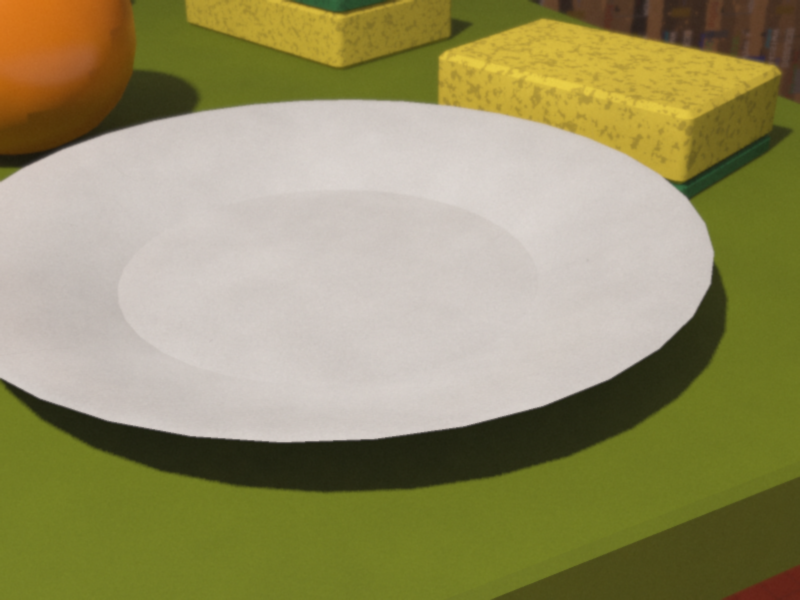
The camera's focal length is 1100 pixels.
> What's the range from the camera to the sponge @ (622, 95)?
The sponge @ (622, 95) sits about 33.5 cm away.
> I'd like the distance from the camera to the spot at (120, 39).
Estimated at 35.6 cm.
> If you measured straight from the spot at (633, 249) to the spot at (574, 137) with a ruler, what would you get?
They're about 6.7 cm apart.
> I want the one farther from the camera, the spot at (439, 99) or the plate @ (337, 270).
Probably the spot at (439, 99).
> Where along the depth axis is the spot at (463, 211), counting from the camera?
32.2 cm or so.
> depth of the spot at (123, 596)
19.0 cm.
> Guess how far the spot at (633, 249) is from the lens.
27.8 cm from the camera.
